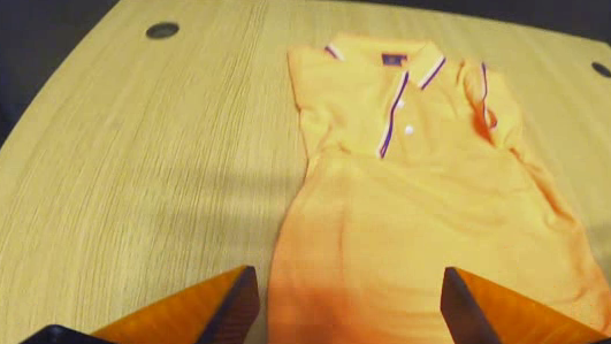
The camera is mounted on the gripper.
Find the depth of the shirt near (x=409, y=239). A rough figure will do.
The camera is 34 centimetres from the shirt near (x=409, y=239).
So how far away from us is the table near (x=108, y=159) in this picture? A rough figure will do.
It's roughly 39 centimetres from the lens.
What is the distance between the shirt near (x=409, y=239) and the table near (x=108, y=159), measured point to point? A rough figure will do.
Close to 34 centimetres.
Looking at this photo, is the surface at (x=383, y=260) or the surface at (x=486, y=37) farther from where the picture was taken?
The surface at (x=486, y=37) is more distant.
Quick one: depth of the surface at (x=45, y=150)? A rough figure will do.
Its depth is about 39 centimetres.
